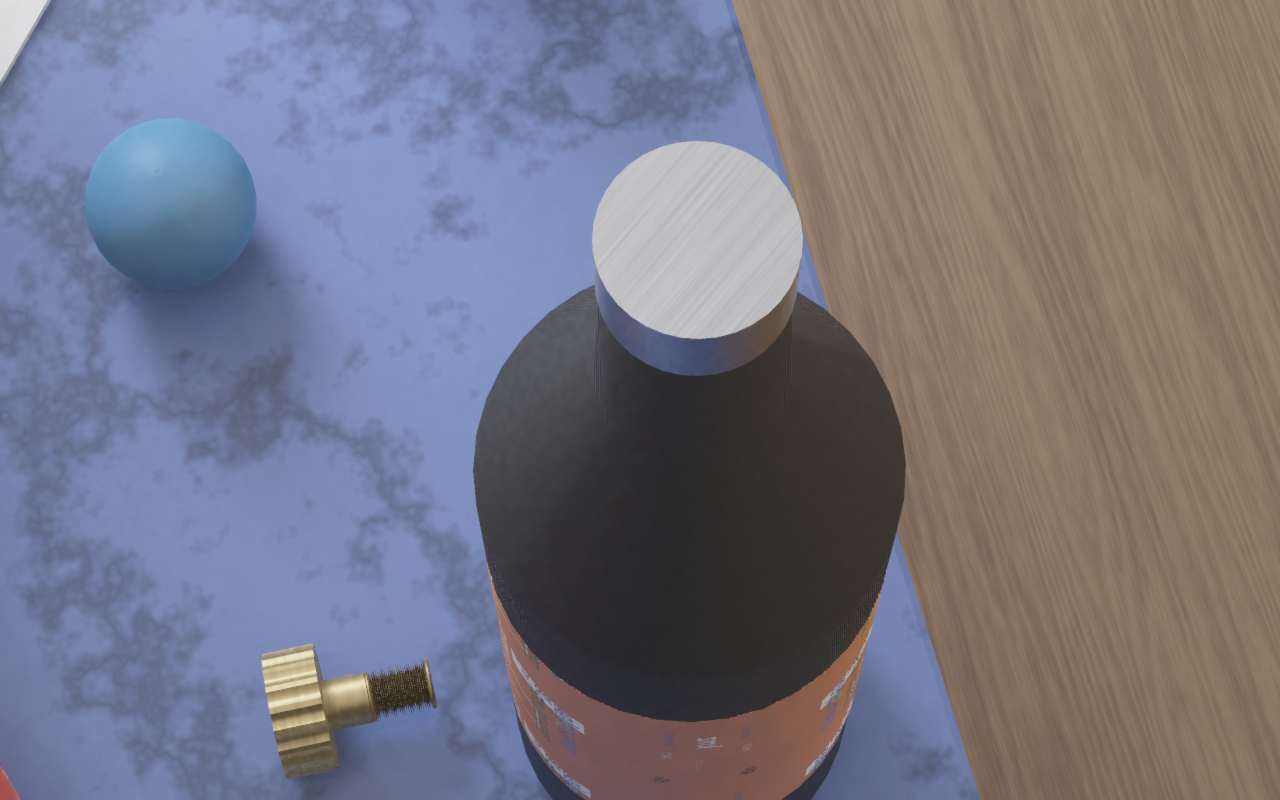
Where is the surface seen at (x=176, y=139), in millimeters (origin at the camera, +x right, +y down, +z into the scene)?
(-106, -60, 759)

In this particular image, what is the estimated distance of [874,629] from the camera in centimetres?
76.2

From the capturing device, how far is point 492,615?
2.505 feet

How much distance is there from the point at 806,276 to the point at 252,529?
0.144 meters

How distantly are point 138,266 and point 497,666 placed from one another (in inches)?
4.87

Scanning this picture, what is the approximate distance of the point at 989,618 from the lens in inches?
60.63

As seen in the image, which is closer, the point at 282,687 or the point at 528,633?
the point at 528,633

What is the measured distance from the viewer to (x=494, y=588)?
2.004 ft

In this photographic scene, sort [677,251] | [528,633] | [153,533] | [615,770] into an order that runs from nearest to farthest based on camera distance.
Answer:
[677,251]
[528,633]
[615,770]
[153,533]

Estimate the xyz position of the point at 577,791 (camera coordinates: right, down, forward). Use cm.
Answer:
(-1.3, 8.4, 70.7)

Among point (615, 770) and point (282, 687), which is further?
point (282, 687)

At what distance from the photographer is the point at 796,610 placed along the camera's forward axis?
0.562 meters

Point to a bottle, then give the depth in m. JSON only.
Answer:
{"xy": [688, 500], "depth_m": 0.532}

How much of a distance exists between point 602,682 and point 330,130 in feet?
0.825

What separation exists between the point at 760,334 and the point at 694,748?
17.0 cm

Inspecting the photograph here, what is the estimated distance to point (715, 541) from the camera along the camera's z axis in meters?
0.540

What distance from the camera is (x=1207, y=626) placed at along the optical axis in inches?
60.57

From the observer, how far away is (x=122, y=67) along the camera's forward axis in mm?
805
